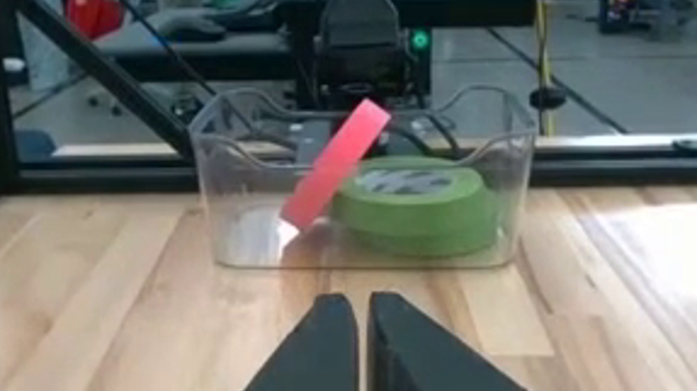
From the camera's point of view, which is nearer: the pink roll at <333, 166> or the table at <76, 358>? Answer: The table
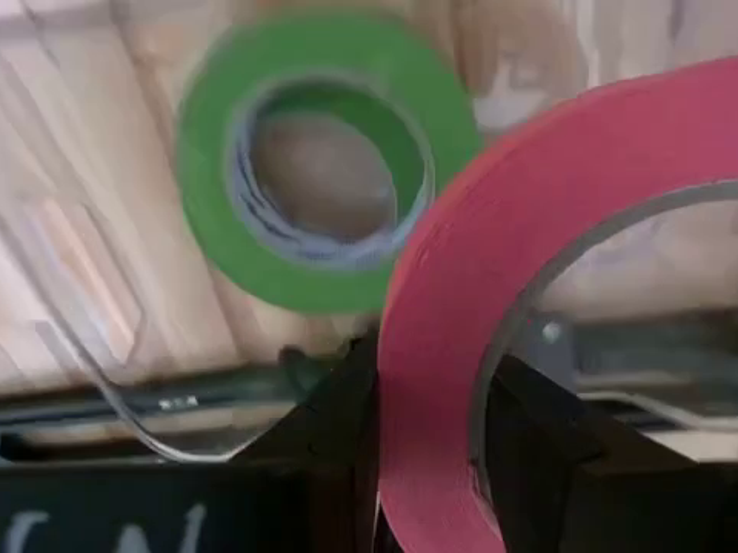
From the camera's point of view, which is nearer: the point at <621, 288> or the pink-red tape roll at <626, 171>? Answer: The pink-red tape roll at <626, 171>
